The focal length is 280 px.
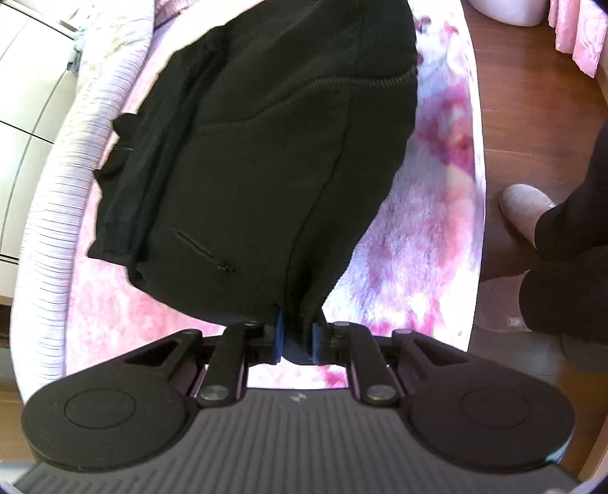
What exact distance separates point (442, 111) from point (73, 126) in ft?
2.926

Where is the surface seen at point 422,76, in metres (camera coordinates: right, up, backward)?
(0.112, 0.154, -0.206)

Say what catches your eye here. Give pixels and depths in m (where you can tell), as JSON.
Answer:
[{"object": "black garment", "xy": [274, 160]}, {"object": "zip pocket", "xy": [205, 254]}, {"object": "pink floral blanket", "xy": [425, 236], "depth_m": 0.185}]

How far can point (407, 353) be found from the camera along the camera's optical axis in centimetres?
7.6

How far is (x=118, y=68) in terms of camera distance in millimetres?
606

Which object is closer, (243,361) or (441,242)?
(243,361)

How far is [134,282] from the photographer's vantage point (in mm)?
353

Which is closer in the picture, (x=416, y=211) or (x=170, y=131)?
(x=416, y=211)

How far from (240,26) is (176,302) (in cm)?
42.2

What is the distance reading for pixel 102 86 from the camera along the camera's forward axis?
0.592m

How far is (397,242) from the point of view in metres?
0.192

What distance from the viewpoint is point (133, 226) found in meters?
0.372

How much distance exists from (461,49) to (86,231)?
76.7cm

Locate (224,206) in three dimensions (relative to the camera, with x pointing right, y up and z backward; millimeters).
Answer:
(-71, 36, -262)

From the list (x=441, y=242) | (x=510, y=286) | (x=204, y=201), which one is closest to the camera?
(x=441, y=242)

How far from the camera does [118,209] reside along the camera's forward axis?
38.6cm

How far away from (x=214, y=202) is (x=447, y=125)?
0.741ft

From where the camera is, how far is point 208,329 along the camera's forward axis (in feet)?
0.863
